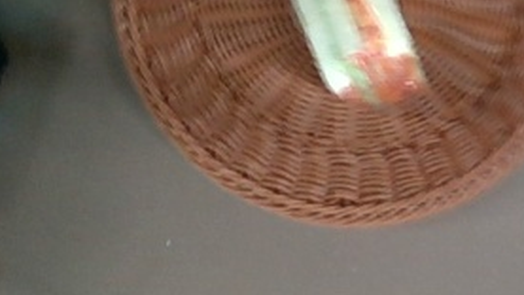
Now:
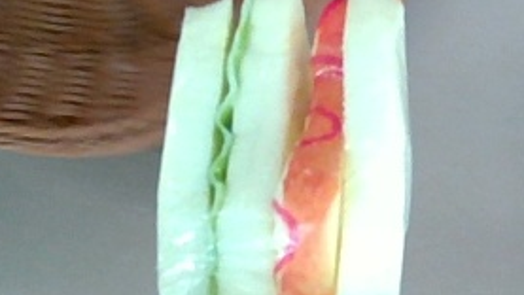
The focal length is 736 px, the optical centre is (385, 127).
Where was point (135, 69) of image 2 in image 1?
[391, 163]
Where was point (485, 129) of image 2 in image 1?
out of view
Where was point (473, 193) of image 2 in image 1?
out of view
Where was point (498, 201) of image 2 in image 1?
out of view
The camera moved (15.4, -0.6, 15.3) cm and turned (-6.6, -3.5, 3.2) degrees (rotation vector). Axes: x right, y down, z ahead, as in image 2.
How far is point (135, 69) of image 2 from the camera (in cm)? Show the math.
Match in image 1: (391, 163)
Lens distortion: small
Without the rotation = (391, 163) rotated by (6.6, 3.5, -3.2) degrees = (436, 76)
Shift in x = 436 − 135 = 301 px
Pixels from centre = 436 − 385 = 51 px
Depth = (focal length × move right − pixels from centre × move ahead) / shift = (736 × 15.4 − 51 × 15.3) / 301 = (11334.4 − 780.3) / 301 = 10554.1 / 301 = 35.1 cm
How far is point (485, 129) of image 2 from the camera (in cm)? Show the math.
Match in image 1: out of view, so can't triangulate
Depth by eye ≈ 37.8 cm
